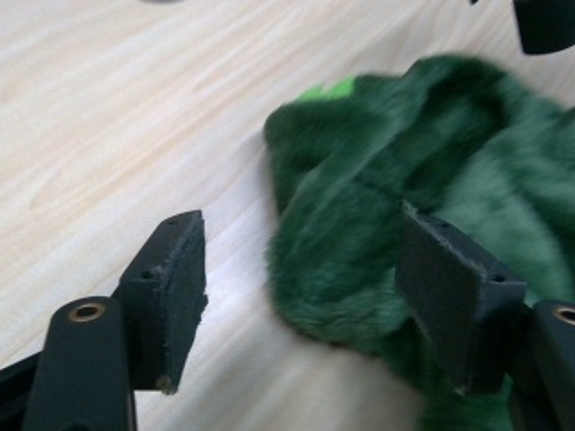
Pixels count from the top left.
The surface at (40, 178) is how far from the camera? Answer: 6.6 inches
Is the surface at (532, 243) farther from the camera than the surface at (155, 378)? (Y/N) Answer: Y
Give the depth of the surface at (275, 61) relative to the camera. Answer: 8.9 inches
